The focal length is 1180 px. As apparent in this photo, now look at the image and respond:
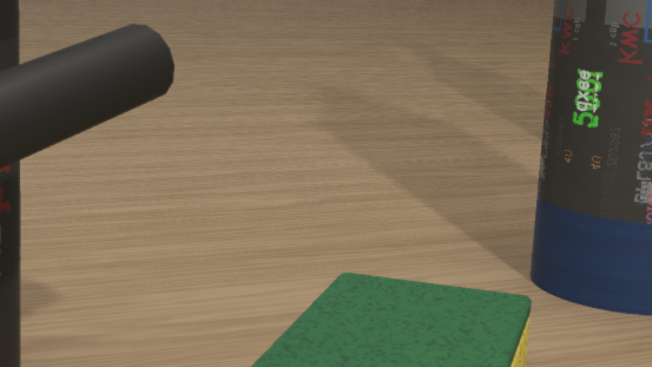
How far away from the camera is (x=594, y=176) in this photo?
497 millimetres

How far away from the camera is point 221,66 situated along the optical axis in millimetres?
1259

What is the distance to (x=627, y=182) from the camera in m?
0.490

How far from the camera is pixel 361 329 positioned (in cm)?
36.5

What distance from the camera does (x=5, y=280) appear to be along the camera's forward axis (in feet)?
1.250

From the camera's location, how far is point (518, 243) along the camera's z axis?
0.605m

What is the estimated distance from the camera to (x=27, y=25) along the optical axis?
5.227ft

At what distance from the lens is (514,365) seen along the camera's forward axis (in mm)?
367

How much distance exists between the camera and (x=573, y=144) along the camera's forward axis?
50.3 cm
